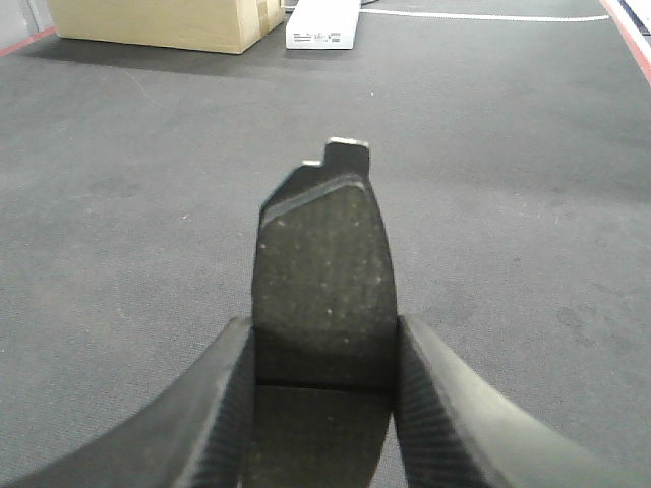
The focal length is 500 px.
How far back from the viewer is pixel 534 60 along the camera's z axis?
94.8 centimetres

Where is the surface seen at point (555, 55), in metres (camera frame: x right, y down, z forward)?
(0.442, -0.330, 0.966)

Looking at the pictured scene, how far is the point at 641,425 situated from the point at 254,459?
36.1 centimetres

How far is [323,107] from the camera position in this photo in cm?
82.0

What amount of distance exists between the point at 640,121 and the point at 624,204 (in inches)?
9.40

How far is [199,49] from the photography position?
3.411 ft

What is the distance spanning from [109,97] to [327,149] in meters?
0.860

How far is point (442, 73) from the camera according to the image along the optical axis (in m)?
0.915

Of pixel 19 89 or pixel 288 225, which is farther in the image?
pixel 19 89

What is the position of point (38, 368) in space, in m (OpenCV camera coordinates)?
(-0.242, 0.119, 0.428)

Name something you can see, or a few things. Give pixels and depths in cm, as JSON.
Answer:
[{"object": "conveyor", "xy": [132, 202], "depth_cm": 61.9}]

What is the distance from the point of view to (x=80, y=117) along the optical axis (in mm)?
817

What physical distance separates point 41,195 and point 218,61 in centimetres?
48.4

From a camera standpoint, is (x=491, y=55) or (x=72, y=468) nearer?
(x=72, y=468)

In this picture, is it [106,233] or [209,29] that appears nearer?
[106,233]

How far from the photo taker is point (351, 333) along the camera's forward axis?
0.121 m

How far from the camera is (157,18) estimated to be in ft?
3.382

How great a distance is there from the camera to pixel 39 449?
0.371 m
